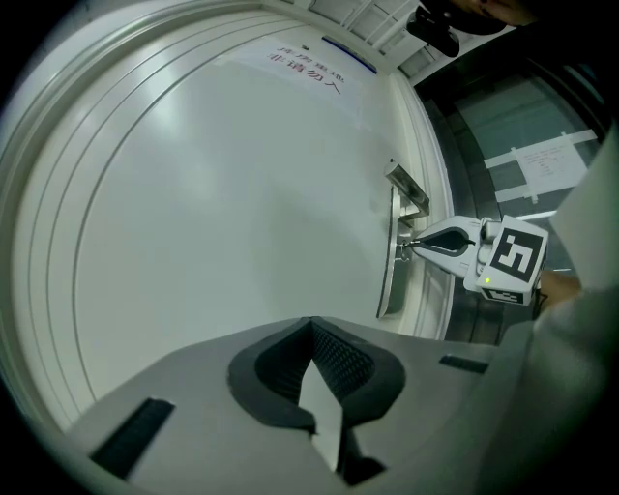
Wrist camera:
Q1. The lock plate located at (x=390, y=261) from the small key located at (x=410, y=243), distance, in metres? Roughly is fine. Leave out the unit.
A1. 0.05

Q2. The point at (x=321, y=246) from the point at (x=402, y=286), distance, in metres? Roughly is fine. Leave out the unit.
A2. 0.19

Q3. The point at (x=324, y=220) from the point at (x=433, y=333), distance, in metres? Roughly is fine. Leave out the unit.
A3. 0.34

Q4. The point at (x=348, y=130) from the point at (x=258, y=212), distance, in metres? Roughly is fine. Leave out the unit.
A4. 0.24

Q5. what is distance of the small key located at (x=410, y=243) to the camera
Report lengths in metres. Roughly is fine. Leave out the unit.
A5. 0.23

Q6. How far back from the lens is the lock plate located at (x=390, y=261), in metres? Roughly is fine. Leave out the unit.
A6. 0.24

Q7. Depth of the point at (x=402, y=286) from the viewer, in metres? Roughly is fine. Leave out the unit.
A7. 0.24

